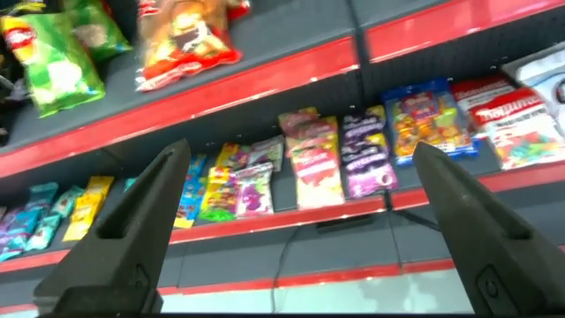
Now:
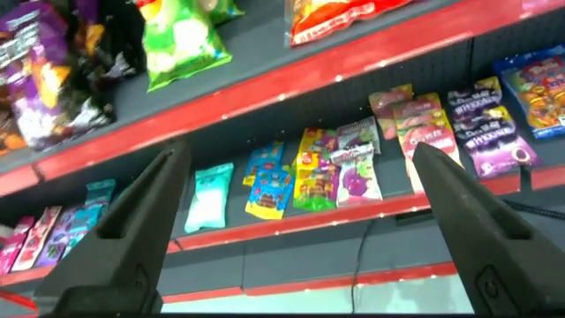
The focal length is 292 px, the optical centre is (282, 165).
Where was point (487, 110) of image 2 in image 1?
[369, 136]
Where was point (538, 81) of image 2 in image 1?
[410, 113]
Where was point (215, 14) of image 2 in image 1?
[104, 49]
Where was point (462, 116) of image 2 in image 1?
[350, 140]
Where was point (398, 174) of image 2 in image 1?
[289, 191]
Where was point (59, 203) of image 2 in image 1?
[4, 204]
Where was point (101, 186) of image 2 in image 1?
[44, 189]
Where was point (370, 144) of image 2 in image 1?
[270, 162]
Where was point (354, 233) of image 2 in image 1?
[279, 239]
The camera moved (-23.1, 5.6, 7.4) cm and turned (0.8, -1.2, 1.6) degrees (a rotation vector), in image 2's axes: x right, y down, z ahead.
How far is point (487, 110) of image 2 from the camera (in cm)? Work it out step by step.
Match in image 1: (369, 136)
Lens distortion: small
Without the rotation = (369, 136) rotated by (-0.8, 1.2, -1.6) degrees = (375, 137)
Parallax in x = 375 - 487 = -112 px
Pixels from centre = 375 - 282 = 93 px
Depth = (focal length · move right - pixels from centre · move ahead) / parallax = (292 · (-23.1) - 93 · 7.4) / (-112) = (-6745.2 - 688.2) / (-112) = -7433.4 / (-112) = 66.4 cm
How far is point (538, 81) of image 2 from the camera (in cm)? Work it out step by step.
Match in image 1: (410, 113)
Lens distortion: small
Without the rotation = (410, 113) rotated by (-0.8, 1.2, -1.6) degrees = (416, 113)
Parallax in x = 416 - 538 = -122 px
Pixels from centre = 416 - 282 = 134 px
Depth = (focal length · move right - pixels from centre · move ahead) / parallax = (292 · (-23.1) - 134 · 7.4) / (-122) = (-6745.2 - 991.6) / (-122) = -7736.8 / (-122) = 63.4 cm
